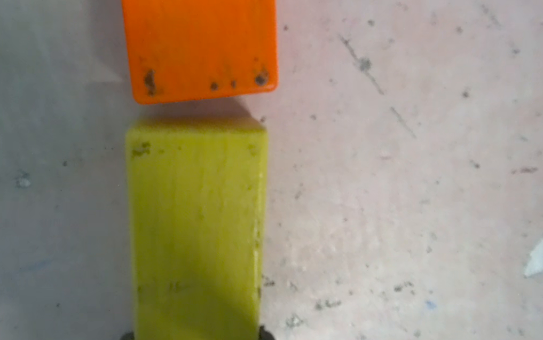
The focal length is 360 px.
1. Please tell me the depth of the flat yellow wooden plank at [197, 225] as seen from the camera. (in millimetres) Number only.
73
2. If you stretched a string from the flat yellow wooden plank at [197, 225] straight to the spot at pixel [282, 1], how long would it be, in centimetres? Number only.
4.8
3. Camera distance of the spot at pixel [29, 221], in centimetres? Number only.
7.9
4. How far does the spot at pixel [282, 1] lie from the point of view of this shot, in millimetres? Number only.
77
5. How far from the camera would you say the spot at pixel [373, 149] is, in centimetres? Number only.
9.3
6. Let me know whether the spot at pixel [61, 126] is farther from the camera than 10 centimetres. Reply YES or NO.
NO
